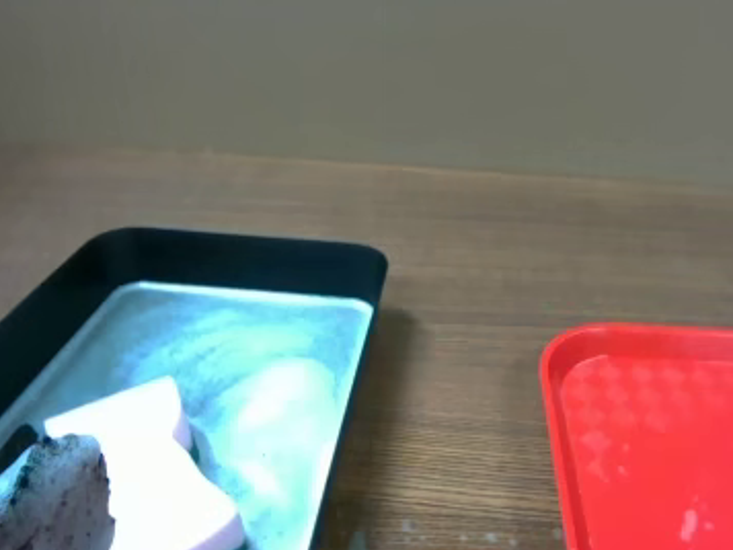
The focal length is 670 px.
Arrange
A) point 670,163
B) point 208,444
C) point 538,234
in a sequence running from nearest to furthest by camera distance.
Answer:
1. point 208,444
2. point 538,234
3. point 670,163

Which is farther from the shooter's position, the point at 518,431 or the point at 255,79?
the point at 255,79

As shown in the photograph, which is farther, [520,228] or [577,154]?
[577,154]

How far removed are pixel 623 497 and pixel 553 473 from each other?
0.033 m

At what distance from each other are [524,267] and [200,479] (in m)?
0.277

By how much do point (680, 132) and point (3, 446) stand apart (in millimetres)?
545

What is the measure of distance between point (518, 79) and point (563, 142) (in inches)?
2.86

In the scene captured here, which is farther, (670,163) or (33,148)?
(33,148)

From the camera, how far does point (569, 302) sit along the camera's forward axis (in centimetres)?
43.2

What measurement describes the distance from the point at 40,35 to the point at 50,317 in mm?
348

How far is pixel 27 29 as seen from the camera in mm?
614

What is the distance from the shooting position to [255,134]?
0.632 m

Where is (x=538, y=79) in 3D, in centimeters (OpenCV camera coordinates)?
(15.0, -17.0, 56.0)

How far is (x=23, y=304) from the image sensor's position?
0.371 meters

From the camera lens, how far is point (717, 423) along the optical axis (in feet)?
1.095

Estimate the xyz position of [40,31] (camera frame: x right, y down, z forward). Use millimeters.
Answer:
(-288, -217, 613)

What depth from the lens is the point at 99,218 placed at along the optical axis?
53.5 centimetres

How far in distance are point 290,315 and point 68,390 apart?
12.6 cm

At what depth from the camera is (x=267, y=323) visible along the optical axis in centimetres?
41.2

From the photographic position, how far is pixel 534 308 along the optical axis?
1.397ft

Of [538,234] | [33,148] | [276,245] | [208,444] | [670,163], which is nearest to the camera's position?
[208,444]

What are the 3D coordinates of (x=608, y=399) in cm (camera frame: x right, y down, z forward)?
(13.1, 6.7, 35.1)

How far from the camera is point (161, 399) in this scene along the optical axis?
315 millimetres
